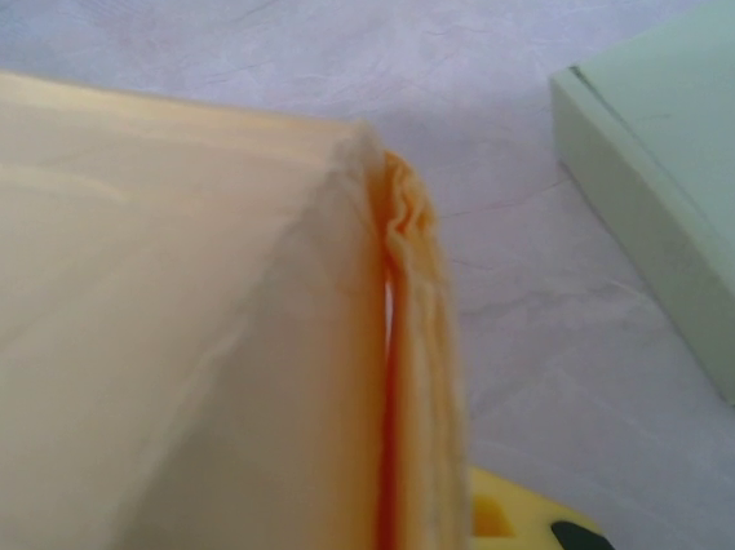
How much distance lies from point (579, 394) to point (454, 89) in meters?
0.139

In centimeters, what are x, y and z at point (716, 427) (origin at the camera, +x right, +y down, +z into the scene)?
(9.2, 4.1, 13.4)

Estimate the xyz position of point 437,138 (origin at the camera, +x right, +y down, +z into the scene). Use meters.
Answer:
(0.029, -0.057, 0.212)

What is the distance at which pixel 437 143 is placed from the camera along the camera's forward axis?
0.693 feet

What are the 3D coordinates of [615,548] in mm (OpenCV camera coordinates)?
(63, 70, 129)

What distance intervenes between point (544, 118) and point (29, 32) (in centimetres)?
43.2

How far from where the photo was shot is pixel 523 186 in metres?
0.187

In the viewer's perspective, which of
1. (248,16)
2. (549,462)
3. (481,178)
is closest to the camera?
(549,462)

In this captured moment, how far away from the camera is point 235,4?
1.047 feet

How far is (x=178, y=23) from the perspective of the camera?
0.333 metres

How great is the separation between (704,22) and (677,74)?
0.020 meters

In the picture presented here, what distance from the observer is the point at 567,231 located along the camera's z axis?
17.4 cm

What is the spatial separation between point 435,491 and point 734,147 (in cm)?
11.4

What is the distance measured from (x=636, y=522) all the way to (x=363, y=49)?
0.229m

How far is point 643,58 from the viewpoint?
145mm

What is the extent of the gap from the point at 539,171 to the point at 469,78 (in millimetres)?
61

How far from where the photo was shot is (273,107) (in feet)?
0.849

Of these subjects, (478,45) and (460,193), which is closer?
(460,193)

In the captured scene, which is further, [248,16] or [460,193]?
[248,16]

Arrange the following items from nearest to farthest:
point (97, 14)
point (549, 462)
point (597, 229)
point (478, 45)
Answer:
1. point (549, 462)
2. point (597, 229)
3. point (478, 45)
4. point (97, 14)

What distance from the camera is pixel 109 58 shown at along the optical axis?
13.54 inches

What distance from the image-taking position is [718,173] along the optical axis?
0.403ft

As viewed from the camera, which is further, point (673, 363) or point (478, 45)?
point (478, 45)
